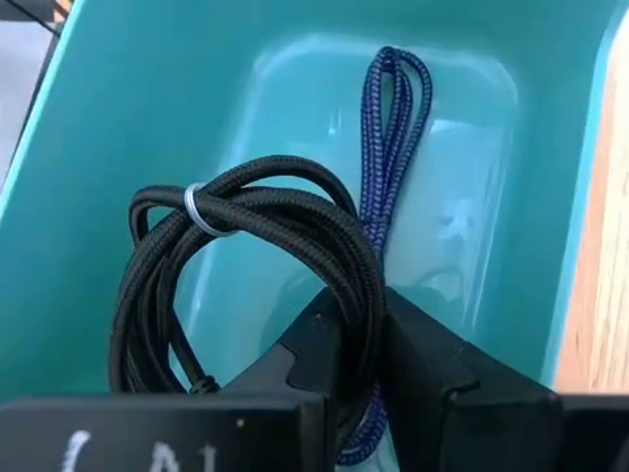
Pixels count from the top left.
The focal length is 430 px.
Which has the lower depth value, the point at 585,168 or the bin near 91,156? The point at 585,168
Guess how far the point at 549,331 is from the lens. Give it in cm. About 9.7 cm
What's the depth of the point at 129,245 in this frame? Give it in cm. About 14.4 cm
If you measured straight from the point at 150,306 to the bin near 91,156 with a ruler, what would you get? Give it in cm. About 5.4 cm
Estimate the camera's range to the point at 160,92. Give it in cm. About 14.4 cm
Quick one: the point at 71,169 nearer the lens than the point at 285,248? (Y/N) N
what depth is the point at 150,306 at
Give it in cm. About 10.0 cm
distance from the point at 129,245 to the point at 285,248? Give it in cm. About 7.9 cm
